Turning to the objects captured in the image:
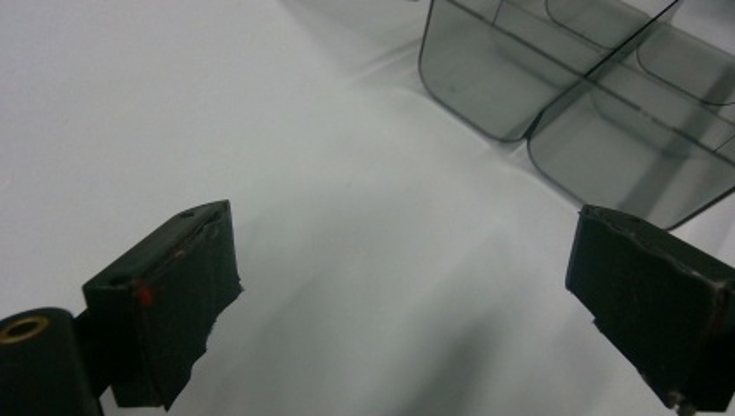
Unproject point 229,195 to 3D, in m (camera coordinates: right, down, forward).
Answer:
(-0.051, -0.005, 0.138)

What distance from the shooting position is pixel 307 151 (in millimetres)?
153

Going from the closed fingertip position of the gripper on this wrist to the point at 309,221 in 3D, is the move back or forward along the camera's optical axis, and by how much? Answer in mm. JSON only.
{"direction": "forward", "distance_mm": 22}

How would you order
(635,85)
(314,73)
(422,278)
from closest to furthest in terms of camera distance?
(422,278), (314,73), (635,85)

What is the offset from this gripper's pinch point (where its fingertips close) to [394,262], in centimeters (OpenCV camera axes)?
(0.0, 1.1, 1.6)

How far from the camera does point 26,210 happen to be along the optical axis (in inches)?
4.97

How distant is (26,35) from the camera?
0.575 feet

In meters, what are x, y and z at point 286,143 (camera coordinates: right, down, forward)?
(-0.033, -0.027, 0.155)

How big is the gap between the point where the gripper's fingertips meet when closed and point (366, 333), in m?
0.033

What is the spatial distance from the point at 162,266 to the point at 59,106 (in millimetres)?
137

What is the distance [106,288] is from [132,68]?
15.3 cm

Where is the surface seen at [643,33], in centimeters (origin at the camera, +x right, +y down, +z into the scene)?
(17.2, -10.9, 23.2)

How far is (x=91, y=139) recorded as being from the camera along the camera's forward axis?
145mm

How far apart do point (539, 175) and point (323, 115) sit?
9.7 cm

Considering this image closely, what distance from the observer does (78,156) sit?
0.140 metres

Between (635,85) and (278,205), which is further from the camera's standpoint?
(635,85)

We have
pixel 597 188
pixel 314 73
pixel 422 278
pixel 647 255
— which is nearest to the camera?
pixel 647 255

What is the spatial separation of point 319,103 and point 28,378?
14.2 cm

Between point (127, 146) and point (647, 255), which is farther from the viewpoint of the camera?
point (127, 146)

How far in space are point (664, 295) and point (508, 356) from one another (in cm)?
5.9

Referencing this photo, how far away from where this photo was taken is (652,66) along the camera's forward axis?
215 millimetres

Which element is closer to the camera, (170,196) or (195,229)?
(195,229)

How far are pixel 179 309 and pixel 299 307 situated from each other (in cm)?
5.3

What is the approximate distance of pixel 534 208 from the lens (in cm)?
14.9

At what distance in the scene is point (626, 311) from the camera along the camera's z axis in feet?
0.248

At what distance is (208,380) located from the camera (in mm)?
104

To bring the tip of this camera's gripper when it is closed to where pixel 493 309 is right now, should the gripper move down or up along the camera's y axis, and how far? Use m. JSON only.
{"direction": "down", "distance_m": 0.026}
